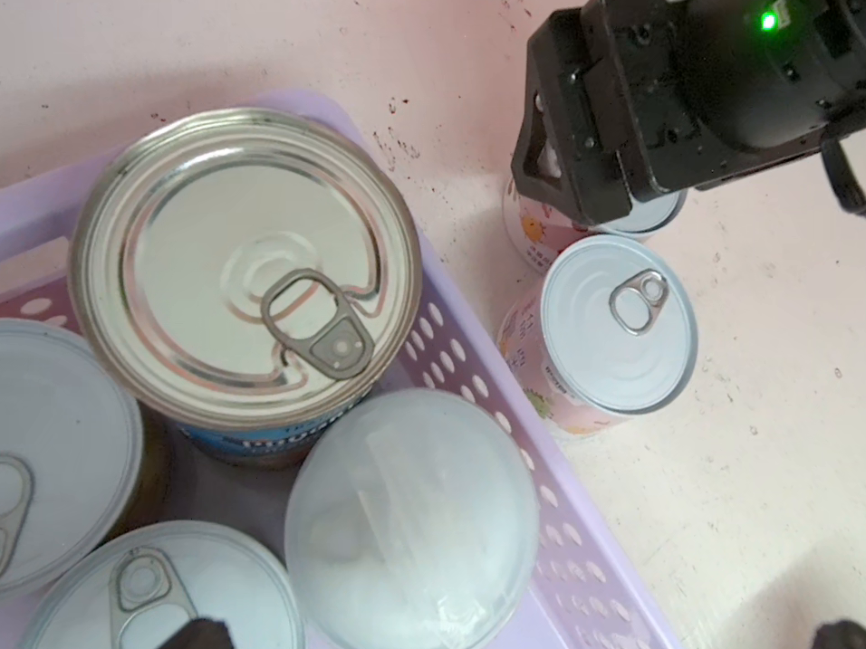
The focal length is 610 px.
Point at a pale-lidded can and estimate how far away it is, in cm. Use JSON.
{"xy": [248, 243], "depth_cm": 16.4}
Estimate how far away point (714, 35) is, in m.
0.193
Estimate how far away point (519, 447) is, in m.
0.197
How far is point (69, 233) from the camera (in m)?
0.183
